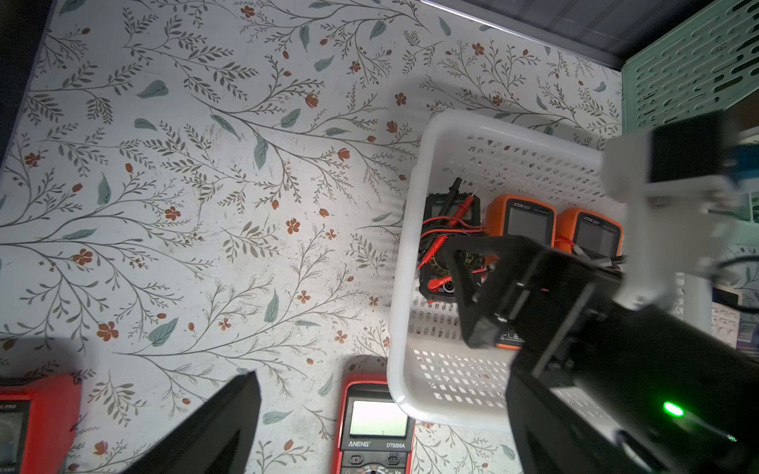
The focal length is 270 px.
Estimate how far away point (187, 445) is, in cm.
6.5
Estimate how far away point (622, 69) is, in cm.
43.7
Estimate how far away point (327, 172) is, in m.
0.330
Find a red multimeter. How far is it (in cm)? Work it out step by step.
Pixel: (376, 426)
Opposite edges: (337, 422), (413, 428)
Size in pixels = √((413 − 337)² + (428 − 422)²) = 76 px
True size ≈ 8.3 cm
Depth = focal length × true size ÷ size in pixels = 270 × 8.3 ÷ 76 = 29.5 cm
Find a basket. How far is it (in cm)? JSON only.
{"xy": [415, 184], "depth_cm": 23.9}
